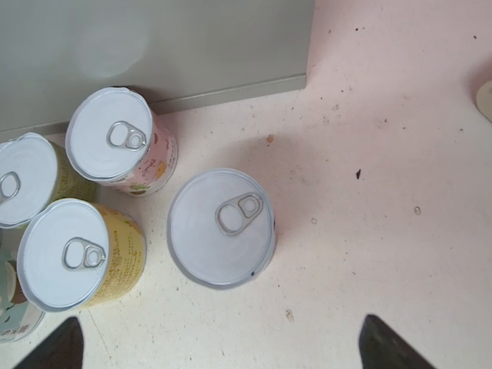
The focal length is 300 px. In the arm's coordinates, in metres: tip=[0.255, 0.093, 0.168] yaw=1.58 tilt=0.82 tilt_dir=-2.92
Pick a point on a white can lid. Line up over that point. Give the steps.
White can lid: at (220, 215)
Spot straight below the gripper: (257, 295)
Offset right in the picture ≈ -0.017 m
Offset up in the picture ≈ 0.051 m
Picture right, in the arm's axes = (cos(yaw), sin(yaw)) = (cos(1.58), sin(1.58)) = (-0.009, 1.000)
Picture up, in the arm's axes = (-sin(yaw), cos(yaw)) = (-1.000, -0.009)
Move = offset right * picture right + offset up * picture up = -0.017 * (-0.009, 1.000) + 0.051 * (-1.000, -0.009) = (-0.051, -0.017) m
Target = tip + move = (0.255, 0.093) + (-0.051, -0.017) = (0.204, 0.076) m
Distance to move = sqrt((-0.051)^2 + (-0.017)^2) = 0.054 m
Lined up before the move (within 0.02 m)? 0.054 >= 0.02, so no
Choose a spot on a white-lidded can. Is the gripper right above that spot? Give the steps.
White-lidded can: at (121, 146)
Spot straight below the gripper: (257, 295)
Offset right in the picture ≈ -0.093 m
Offset up in the picture ≈ 0.104 m
Picture right, in the arm's axes = (cos(yaw), sin(yaw)) = (cos(1.58), sin(1.58)) = (-0.009, 1.000)
Picture up, in the arm's axes = (-sin(yaw), cos(yaw)) = (-1.000, -0.009)
Move = offset right * picture right + offset up * picture up = -0.093 * (-0.009, 1.000) + 0.104 * (-1.000, -0.009) = (-0.103, -0.094) m
Target = tip + move = (0.255, 0.093) + (-0.103, -0.094) = (0.152, -0.001) m
Distance to move = sqrt((-0.103)^2 + (-0.094)^2) = 0.139 m
Lined up (within 0.02 m)? 0.139 >= 0.02, so no
